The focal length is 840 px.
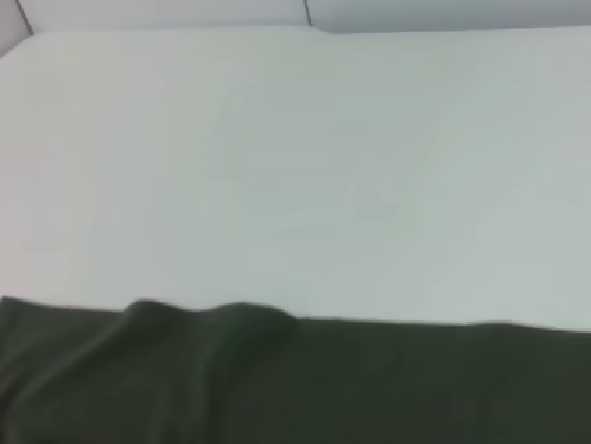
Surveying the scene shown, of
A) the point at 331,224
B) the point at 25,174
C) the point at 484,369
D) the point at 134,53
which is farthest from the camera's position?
the point at 134,53

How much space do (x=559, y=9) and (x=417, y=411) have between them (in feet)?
1.670

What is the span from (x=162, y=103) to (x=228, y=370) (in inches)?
16.42

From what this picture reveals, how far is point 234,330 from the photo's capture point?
0.559m

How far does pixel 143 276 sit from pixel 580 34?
46.5cm

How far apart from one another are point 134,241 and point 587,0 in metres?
0.486

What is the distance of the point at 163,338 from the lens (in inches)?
22.49

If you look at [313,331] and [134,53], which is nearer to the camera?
[313,331]

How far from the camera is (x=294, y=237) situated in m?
0.633

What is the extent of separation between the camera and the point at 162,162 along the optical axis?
30.55 inches

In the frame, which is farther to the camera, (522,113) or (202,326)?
(522,113)

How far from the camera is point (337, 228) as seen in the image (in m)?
0.628

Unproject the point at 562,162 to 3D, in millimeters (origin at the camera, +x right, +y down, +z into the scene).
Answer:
(202, -45, 629)

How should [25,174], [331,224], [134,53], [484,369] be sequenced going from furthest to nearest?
1. [134,53]
2. [25,174]
3. [331,224]
4. [484,369]

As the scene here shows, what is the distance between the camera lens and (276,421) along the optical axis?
489 mm

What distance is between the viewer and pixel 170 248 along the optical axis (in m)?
0.660

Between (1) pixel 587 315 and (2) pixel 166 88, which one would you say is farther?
(2) pixel 166 88

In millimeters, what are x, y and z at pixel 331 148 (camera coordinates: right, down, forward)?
(31, -64, 727)

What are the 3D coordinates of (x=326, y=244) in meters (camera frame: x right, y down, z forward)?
(0.022, 0.016, 0.617)

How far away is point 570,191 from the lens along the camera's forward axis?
59.8 cm

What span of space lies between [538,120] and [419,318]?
0.244 metres

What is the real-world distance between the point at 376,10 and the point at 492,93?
0.218 meters

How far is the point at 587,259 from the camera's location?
53.6 centimetres
